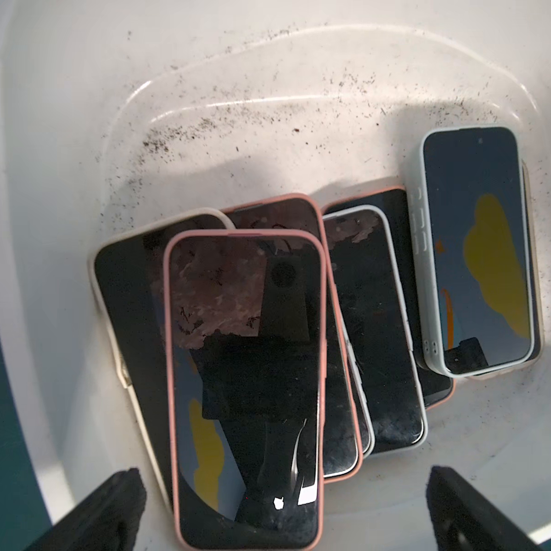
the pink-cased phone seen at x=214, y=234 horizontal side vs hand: left
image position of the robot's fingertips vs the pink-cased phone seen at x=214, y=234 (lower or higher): lower
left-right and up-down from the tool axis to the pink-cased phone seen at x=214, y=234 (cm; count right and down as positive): -3.4, -4.7
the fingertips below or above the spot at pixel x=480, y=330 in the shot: below
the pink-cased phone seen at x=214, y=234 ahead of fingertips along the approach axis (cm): 8.1
